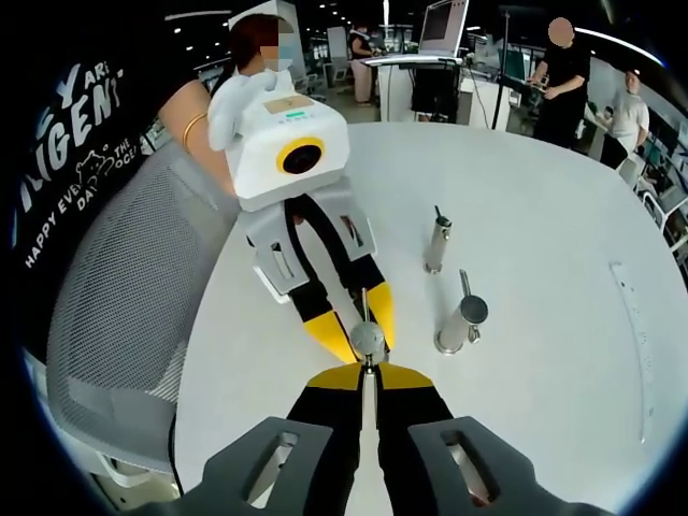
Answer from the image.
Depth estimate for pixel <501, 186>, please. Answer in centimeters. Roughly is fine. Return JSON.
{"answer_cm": 29}
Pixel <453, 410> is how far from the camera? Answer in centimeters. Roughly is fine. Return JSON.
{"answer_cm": 14}
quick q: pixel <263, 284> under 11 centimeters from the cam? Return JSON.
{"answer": false}
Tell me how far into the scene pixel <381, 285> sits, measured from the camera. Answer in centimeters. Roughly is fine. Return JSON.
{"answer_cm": 15}
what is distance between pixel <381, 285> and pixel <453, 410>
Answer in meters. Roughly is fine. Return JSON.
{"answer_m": 0.12}
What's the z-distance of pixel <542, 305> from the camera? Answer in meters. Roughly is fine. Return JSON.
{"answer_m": 0.18}
